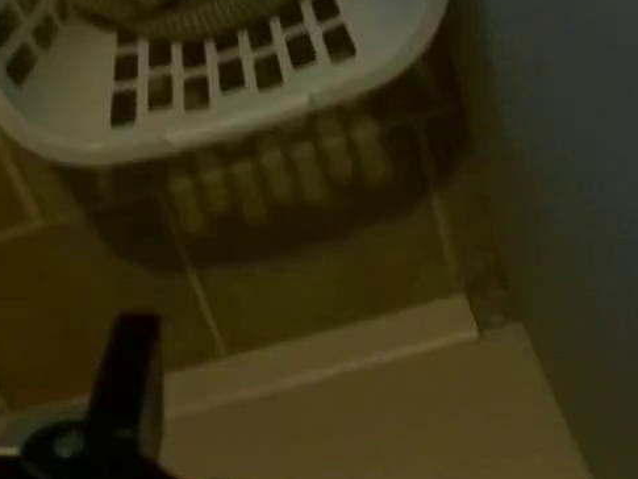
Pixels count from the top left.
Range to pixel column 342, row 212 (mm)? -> Somewhere near 1127mm.
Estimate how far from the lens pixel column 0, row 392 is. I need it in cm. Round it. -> About 123cm from the camera.
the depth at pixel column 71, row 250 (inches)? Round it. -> Close to 44in.
